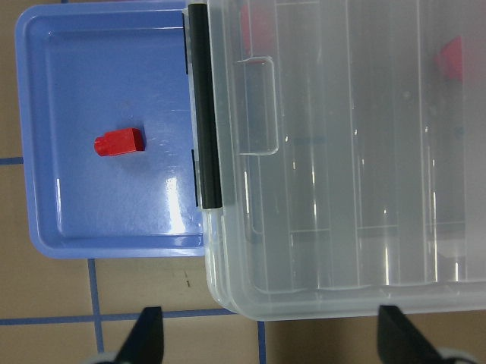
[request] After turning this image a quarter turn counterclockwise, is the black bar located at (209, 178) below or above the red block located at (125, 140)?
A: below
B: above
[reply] B
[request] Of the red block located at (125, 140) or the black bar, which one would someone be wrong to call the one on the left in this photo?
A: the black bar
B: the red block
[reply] A
